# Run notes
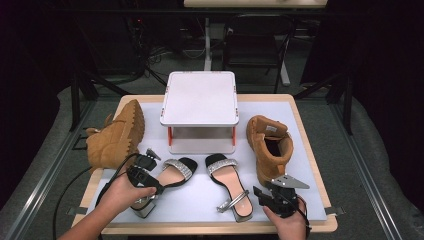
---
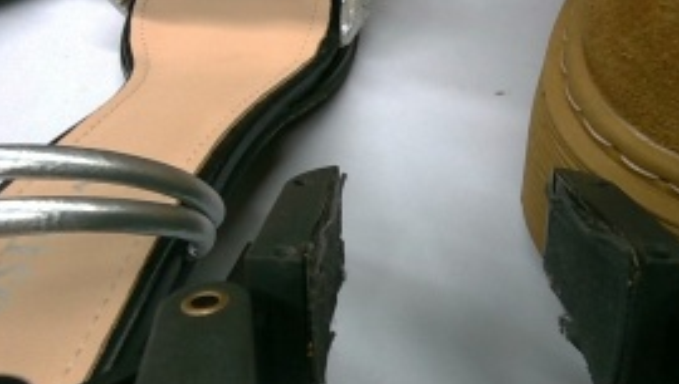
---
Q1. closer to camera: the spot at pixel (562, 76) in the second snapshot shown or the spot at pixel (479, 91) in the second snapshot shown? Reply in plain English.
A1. Of the two, the spot at pixel (562, 76) in the second snapshot shown and the spot at pixel (479, 91) in the second snapshot shown, the one nearest the camera is the spot at pixel (562, 76) in the second snapshot shown.

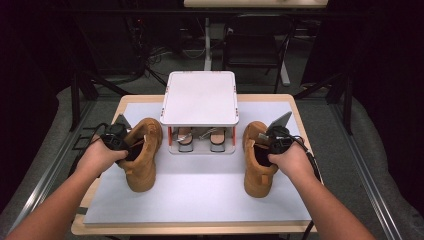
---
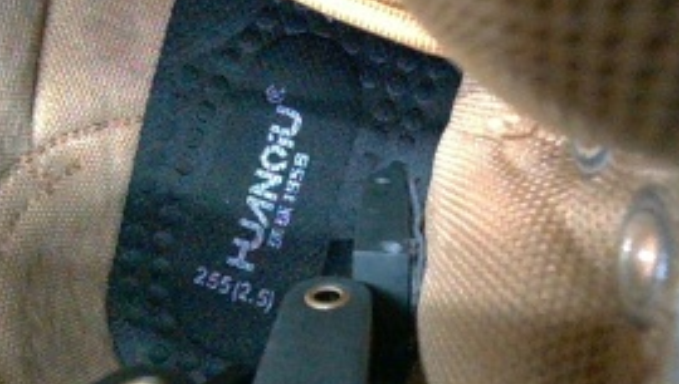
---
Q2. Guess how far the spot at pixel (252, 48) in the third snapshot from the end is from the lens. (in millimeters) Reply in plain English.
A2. Relative to the camera, the spot at pixel (252, 48) in the third snapshot from the end sits at a depth of 174 millimetres.

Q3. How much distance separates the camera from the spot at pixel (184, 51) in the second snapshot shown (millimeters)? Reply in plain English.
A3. Measured from the camera, the spot at pixel (184, 51) in the second snapshot shown is 179 millimetres away.

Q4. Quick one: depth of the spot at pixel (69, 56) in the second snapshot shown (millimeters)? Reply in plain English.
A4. Looking through the camera, the spot at pixel (69, 56) in the second snapshot shown is about 220 millimetres away.

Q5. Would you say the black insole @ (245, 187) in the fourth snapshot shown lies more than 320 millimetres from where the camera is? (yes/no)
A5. no

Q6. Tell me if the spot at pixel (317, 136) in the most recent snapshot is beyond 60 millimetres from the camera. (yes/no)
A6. yes

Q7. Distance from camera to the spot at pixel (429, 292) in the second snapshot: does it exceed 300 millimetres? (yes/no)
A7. no

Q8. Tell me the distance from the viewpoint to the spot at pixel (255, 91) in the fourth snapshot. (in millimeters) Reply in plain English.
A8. From where the picture was taken, the spot at pixel (255, 91) in the fourth snapshot is about 123 millimetres away.

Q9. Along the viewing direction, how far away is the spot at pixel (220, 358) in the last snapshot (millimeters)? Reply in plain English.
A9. The spot at pixel (220, 358) in the last snapshot is at a depth of 131 millimetres.

